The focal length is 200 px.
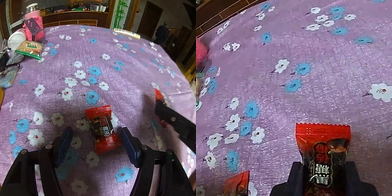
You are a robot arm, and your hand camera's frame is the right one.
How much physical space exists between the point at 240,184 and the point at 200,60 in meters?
0.398

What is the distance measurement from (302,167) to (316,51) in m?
0.185

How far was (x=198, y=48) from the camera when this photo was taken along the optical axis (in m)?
0.462

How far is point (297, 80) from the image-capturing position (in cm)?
24.1

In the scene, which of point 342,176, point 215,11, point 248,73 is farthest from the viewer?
point 215,11

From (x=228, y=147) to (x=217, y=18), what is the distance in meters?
1.137

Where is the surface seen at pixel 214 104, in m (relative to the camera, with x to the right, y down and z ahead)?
(-0.127, 0.008, 0.298)

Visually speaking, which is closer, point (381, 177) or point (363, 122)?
point (381, 177)

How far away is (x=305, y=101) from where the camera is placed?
0.211 m

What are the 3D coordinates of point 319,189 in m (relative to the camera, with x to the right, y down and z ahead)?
(0.014, 0.054, 0.108)

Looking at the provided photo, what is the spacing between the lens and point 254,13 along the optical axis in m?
0.478

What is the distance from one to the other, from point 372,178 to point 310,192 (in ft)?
0.171

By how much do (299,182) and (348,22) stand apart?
24.9 cm

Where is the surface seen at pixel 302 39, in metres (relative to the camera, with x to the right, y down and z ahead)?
(0.011, -0.090, 0.296)

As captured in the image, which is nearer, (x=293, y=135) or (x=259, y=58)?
(x=293, y=135)

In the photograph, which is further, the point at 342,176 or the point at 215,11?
the point at 215,11

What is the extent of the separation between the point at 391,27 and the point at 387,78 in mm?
92

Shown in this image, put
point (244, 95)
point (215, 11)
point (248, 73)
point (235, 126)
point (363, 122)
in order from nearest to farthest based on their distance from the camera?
point (363, 122) < point (235, 126) < point (244, 95) < point (248, 73) < point (215, 11)

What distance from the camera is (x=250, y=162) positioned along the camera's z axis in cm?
19.0

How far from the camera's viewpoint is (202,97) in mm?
344

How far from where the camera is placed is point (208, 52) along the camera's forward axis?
48.8 centimetres

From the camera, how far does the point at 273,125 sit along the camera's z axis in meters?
0.210

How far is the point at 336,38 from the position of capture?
0.852 ft
